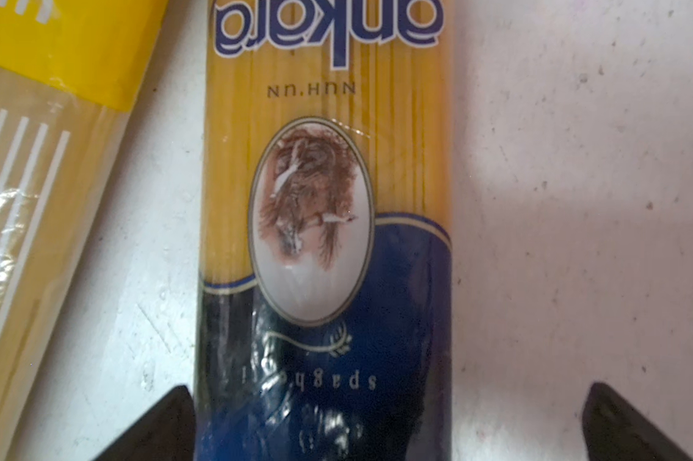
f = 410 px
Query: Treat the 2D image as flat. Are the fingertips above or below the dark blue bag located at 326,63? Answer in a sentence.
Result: In the 2D image, the fingertips are below the dark blue bag located at 326,63.
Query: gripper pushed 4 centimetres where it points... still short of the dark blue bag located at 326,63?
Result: yes
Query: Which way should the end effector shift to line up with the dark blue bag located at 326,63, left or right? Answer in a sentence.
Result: To line up with the dark blue bag located at 326,63, the gripper must shift left.
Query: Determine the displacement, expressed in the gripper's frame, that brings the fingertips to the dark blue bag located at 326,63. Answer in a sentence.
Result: Using the gripper's own axes, the move from the fingertips to the dark blue bag located at 326,63 is 1.9 centimetres left, 6.1 centimetres up and 5.9 centimetres forward.
